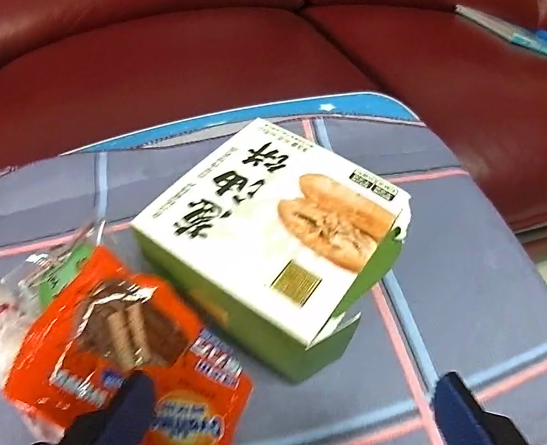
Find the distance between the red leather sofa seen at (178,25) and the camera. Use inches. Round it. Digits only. 24
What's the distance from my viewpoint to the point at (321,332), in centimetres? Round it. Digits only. 14
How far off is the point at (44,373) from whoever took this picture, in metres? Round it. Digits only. 0.13
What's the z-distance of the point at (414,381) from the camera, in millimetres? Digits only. 180
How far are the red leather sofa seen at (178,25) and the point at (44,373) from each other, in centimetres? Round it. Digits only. 63
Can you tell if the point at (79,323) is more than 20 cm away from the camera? nope
